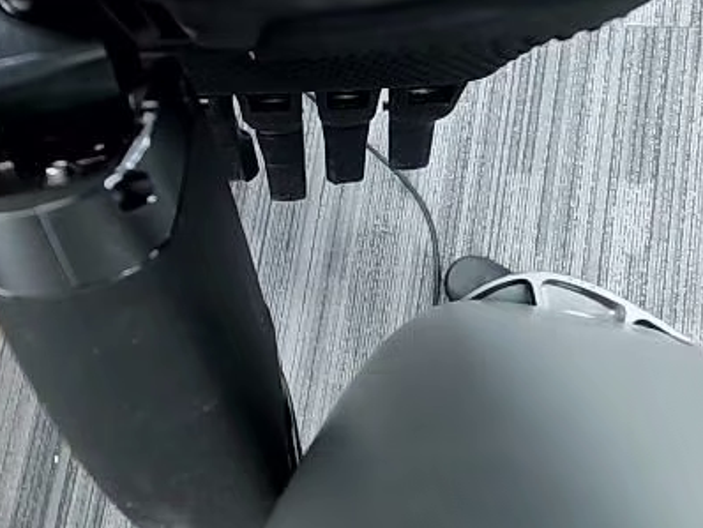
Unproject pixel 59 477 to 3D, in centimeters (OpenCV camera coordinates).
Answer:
(-34.2, 25.0, 60.5)

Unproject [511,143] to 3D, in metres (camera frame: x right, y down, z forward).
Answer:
(0.169, -0.130, 0.599)

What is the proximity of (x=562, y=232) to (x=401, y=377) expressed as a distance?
0.523 meters

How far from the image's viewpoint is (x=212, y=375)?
0.229 feet

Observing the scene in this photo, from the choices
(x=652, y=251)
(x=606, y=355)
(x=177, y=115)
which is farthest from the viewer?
(x=652, y=251)

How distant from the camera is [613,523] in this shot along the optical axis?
0.079 metres

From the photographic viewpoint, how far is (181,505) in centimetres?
8.4

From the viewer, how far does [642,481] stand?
0.086m

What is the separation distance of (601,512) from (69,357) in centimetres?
7.3

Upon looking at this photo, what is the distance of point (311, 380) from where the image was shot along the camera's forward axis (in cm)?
59.7

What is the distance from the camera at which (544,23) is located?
0.063 meters

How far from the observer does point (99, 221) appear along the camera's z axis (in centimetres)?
5.2

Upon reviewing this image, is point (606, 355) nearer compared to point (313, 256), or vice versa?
point (606, 355)

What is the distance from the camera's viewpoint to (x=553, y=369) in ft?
0.343

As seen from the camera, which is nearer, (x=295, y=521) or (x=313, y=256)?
(x=295, y=521)

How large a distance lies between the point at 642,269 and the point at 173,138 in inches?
23.61

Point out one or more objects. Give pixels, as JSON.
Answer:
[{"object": "grey carpet", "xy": [642, 150]}]

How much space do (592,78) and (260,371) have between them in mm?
622
